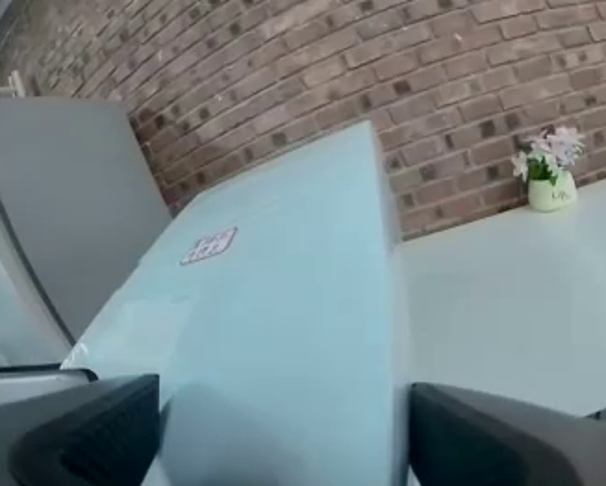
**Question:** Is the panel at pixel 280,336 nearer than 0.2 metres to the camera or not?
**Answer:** Yes

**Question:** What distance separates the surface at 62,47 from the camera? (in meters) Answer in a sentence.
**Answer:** That's 0.75 metres.

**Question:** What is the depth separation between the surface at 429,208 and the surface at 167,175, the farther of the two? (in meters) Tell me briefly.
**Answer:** Around 0.12 metres, I think.

